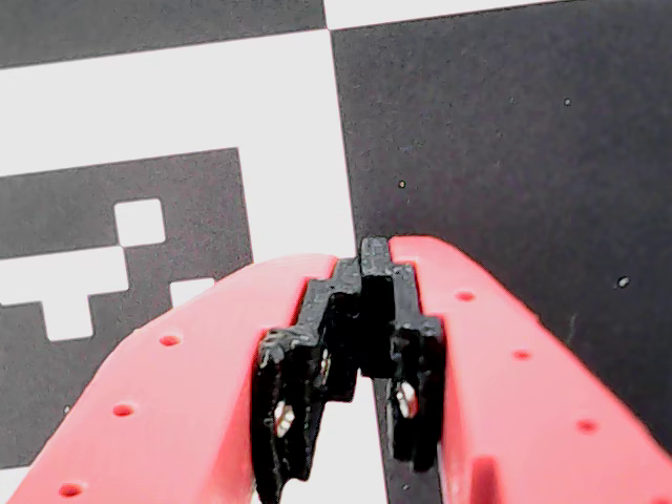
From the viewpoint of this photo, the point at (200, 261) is 8.3cm away.
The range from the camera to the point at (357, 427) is 8.4cm.
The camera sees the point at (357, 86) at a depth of 8.1cm.
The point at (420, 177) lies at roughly 8.1cm from the camera.
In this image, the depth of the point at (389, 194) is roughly 8.1cm.
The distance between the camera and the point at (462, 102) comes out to 8.0cm.
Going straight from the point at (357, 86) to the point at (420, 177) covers 1.3cm.
